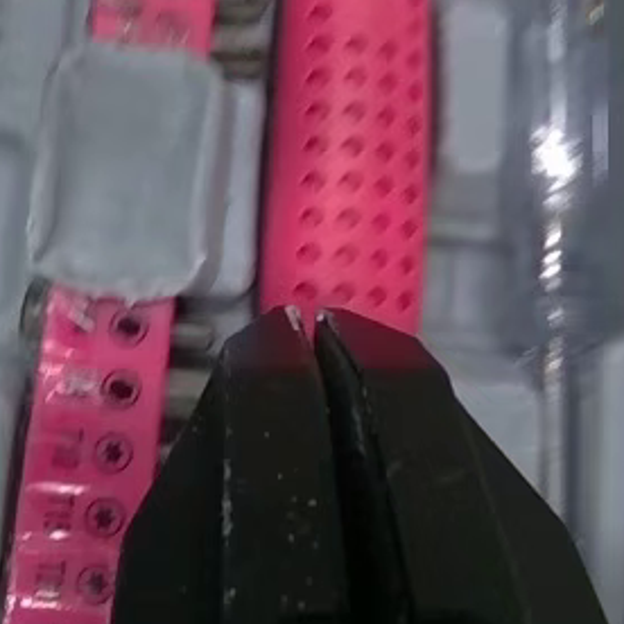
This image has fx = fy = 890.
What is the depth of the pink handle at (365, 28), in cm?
11.9
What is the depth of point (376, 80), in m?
0.115
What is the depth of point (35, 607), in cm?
10.4
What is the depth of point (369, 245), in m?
0.112
